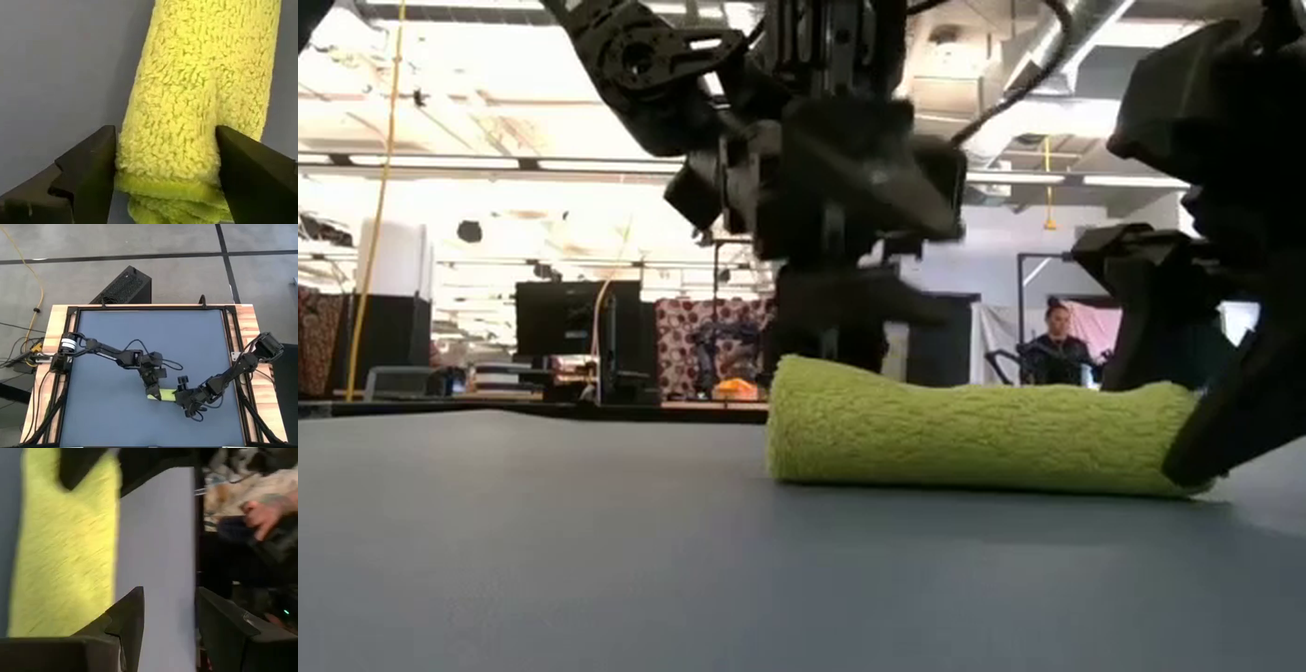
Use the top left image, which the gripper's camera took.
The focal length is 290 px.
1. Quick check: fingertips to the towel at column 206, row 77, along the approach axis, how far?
Approx. 11 mm.
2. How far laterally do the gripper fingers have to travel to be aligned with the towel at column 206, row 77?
17 mm right or so.
